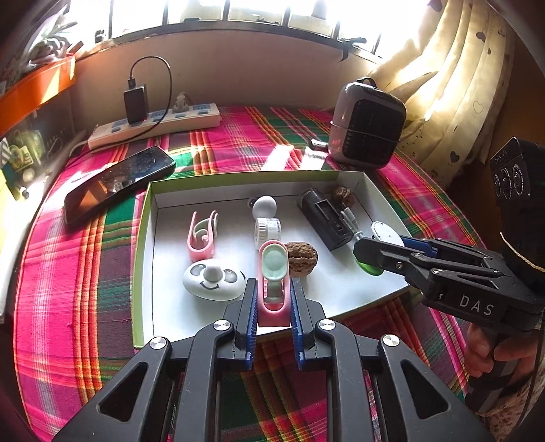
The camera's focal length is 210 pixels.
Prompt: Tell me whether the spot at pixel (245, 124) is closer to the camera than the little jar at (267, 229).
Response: No

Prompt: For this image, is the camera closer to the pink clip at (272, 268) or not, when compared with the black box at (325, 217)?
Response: Yes

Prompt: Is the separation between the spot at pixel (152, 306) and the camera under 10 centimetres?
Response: No

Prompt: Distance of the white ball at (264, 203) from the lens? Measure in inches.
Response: Estimated at 7.4 inches.

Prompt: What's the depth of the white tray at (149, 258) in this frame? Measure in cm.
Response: I'd estimate 15.0 centimetres.

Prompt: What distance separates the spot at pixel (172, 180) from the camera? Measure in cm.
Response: Approximately 17.5 centimetres.

